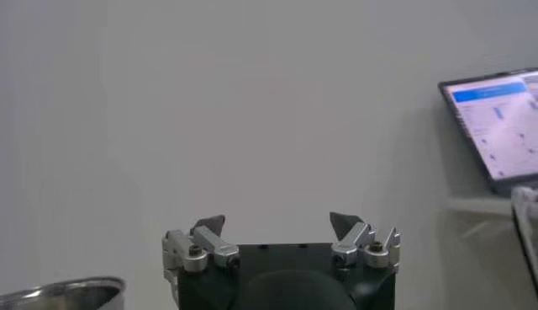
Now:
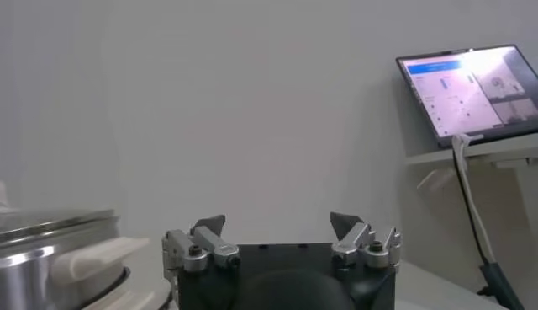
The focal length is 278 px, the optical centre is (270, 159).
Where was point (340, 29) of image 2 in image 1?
[372, 51]
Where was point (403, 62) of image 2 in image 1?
[447, 88]
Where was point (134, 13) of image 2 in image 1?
[153, 46]
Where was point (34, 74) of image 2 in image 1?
[59, 111]
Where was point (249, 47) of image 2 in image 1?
[270, 76]
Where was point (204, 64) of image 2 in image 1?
[223, 96]
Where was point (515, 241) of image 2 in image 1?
out of view
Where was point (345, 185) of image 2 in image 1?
[376, 228]
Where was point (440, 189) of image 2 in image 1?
[494, 242]
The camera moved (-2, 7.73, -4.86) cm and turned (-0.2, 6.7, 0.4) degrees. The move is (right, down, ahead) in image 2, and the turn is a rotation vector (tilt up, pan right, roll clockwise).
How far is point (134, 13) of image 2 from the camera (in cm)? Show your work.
Same point in image 1: (153, 46)
Lens distortion: small
With the camera's turn undone = (153, 46) rotated by (0.2, -6.7, -0.4) degrees = (111, 39)
Disparity in y = 39 - 13 = 26 px
Pixels from centre = 39 - 159 = -120 px
Depth = (focal length * move down - pixels from centre * move ahead) / disparity = (278 * 7.73 - (-120) * (-4.86)) / 26 = (2148.94 - 583.2) / 26 = 1565.74 / 26 = 60.2 cm
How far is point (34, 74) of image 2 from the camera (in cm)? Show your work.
Same point in image 1: (59, 111)
Lens distortion: small
With the camera's turn undone = (59, 111) rotated by (0.2, -6.7, -0.4) degrees = (2, 107)
Disparity in y = 107 - 74 = 33 px
Pixels from centre = 107 - 159 = -52 px
Depth = (focal length * move down - pixels from centre * move ahead) / disparity = (278 * 7.73 - (-52) * (-4.86)) / 33 = (2148.94 - 252.72) / 33 = 1896.22 / 33 = 57.5 cm
